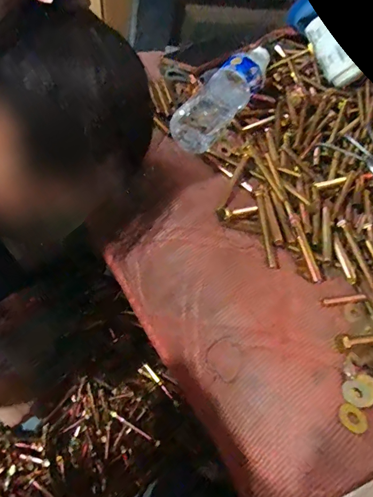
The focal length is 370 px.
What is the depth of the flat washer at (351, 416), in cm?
31.7
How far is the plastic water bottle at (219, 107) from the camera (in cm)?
54.9
